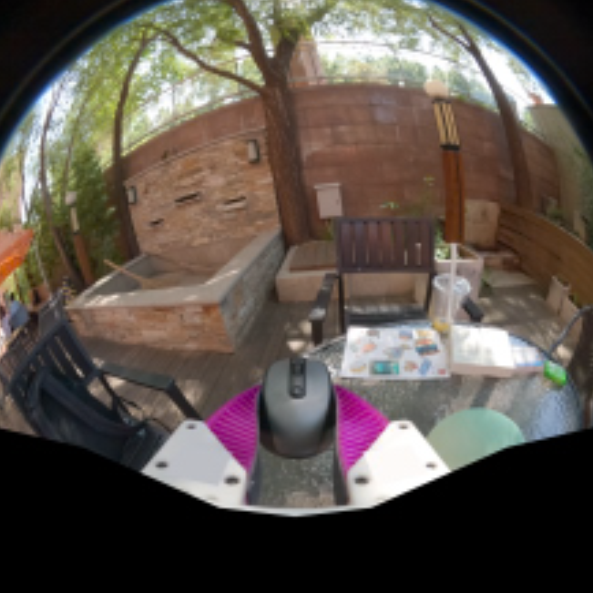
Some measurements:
Prompt: The spot at column 271, row 326 and the spot at column 419, row 192: distance?
A) 2.64 meters B) 0.79 meters C) 1.45 meters D) 4.81 meters
Response: A)

Prompt: How do the spot at column 419, row 192 and the spot at column 498, row 288 compare, which is closer to the camera?
A) the spot at column 419, row 192 B) the spot at column 498, row 288
Response: B)

Prompt: distance from camera to the spot at column 228, row 165?
A) 1.94 meters B) 2.75 meters
Response: B)

Prompt: At what distance from the camera does the spot at column 271, row 326 appear?
A) 3.62 meters B) 1.92 meters
Response: B)

Prompt: Camera-wise, the spot at column 176, row 181 or the spot at column 184, row 258, which is closer?
A) the spot at column 176, row 181 B) the spot at column 184, row 258
Response: A)

Prompt: If I drew a straight line from the spot at column 498, row 288 to the spot at column 181, row 143, how long would it be?
A) 0.74 meters B) 4.69 meters C) 1.36 meters D) 2.53 meters
Response: B)

Prompt: Tell me how far it is between the spot at column 184, row 258 and the spot at column 176, row 181.
A) 0.69 meters B) 1.23 meters
Response: B)

